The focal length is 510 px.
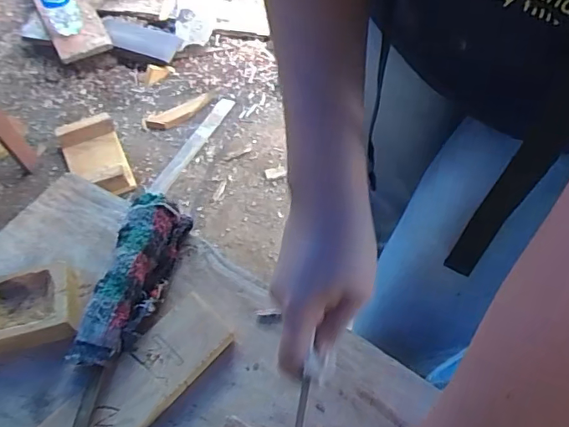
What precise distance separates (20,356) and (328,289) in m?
0.295

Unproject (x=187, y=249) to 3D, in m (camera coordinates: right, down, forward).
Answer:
(-0.094, 0.035, 0.504)

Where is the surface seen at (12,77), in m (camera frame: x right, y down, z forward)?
(-0.902, -0.452, 1.739)

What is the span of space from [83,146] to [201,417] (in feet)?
4.163

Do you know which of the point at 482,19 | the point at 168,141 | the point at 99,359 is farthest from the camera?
the point at 168,141

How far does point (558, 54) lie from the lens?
0.295 meters

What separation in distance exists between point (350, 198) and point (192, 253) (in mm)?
217

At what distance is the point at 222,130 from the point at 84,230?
1053 mm

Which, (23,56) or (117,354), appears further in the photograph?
(23,56)

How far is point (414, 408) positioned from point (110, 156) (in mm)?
1227

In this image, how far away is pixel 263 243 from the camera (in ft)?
4.237

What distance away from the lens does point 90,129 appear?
1.561 meters

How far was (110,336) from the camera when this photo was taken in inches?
16.89

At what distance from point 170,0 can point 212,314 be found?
5.445ft

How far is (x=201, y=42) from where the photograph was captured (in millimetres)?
1735

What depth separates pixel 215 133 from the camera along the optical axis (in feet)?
5.052

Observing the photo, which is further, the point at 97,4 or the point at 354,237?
the point at 97,4

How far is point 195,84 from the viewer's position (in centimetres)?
166.8

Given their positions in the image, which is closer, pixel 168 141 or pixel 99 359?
pixel 99 359

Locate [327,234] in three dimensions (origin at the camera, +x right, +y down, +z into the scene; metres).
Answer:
(0.028, 0.013, 0.336)

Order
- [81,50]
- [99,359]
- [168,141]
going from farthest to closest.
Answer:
1. [81,50]
2. [168,141]
3. [99,359]

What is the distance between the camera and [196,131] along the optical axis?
5.038 feet

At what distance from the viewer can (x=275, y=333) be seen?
0.450 meters
